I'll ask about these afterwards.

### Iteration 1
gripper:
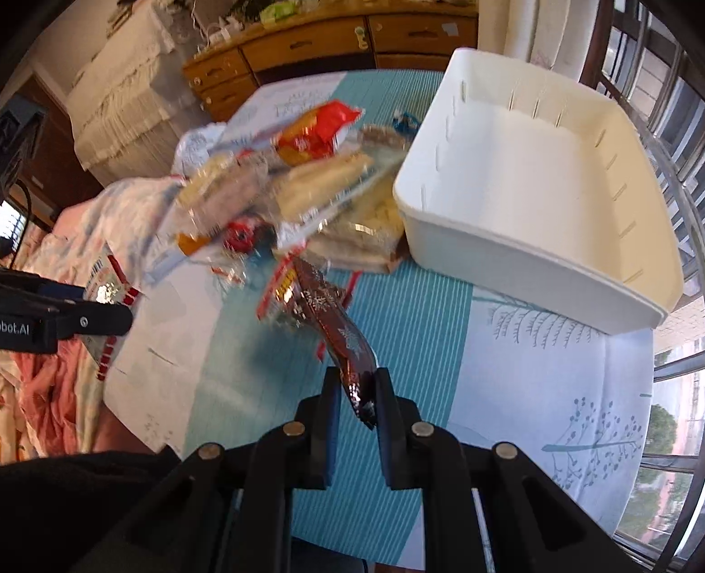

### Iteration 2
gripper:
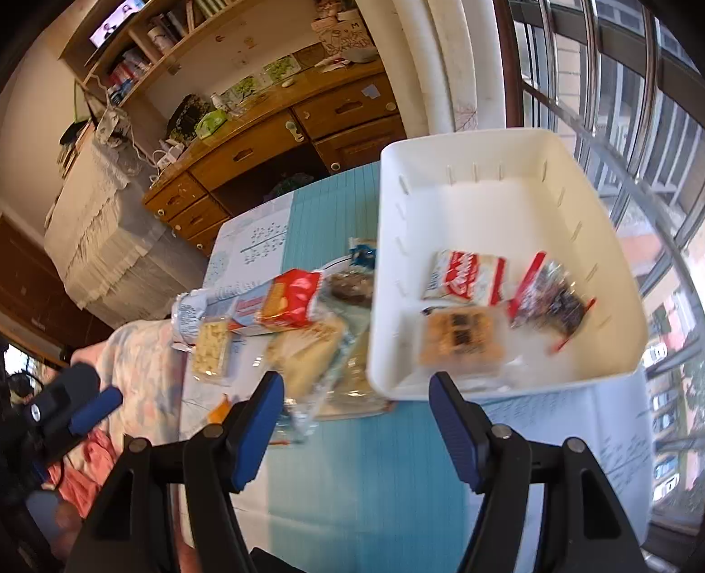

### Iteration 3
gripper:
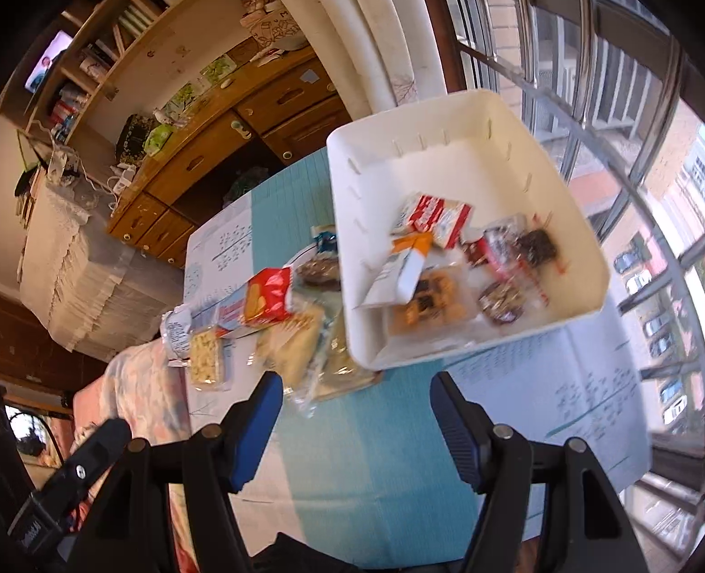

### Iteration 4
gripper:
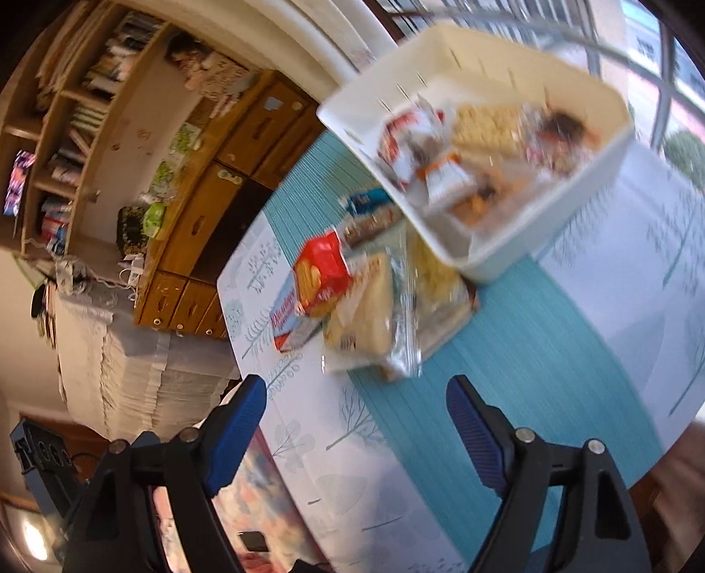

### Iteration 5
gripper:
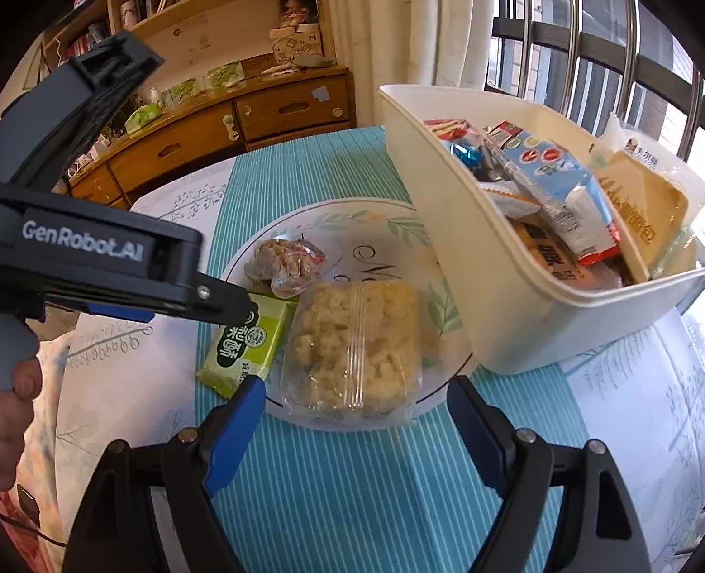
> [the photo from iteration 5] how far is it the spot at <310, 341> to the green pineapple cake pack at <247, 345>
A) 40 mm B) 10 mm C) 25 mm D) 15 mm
A)
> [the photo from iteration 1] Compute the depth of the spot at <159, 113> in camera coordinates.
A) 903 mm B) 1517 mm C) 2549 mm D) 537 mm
A)
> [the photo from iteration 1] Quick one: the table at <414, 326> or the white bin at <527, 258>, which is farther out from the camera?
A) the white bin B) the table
B)
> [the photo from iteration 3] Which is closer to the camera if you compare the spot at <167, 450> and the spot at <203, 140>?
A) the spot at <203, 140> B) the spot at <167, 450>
B)
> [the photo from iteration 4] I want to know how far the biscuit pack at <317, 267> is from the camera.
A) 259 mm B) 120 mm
A)
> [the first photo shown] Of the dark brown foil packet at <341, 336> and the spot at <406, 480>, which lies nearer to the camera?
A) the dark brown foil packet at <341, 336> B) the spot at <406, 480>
B)
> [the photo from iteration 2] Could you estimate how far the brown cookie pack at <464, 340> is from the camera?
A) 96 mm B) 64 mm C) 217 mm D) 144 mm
C)
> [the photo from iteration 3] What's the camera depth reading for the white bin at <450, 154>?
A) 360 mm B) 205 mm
A)
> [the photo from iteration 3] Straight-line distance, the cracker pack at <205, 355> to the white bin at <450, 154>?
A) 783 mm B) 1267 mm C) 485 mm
C)
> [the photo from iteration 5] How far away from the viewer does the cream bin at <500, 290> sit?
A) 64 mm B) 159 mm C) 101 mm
C)
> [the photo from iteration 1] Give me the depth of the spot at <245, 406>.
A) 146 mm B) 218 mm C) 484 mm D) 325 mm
B)
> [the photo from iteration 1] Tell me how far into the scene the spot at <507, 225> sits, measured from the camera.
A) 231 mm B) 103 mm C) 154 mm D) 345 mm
A)
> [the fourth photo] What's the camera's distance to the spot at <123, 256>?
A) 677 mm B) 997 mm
B)
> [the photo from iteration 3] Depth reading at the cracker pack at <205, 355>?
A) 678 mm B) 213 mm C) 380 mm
C)
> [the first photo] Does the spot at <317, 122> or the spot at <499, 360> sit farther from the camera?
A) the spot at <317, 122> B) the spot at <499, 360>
A)
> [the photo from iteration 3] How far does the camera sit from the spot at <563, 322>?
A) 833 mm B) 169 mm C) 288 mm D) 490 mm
B)
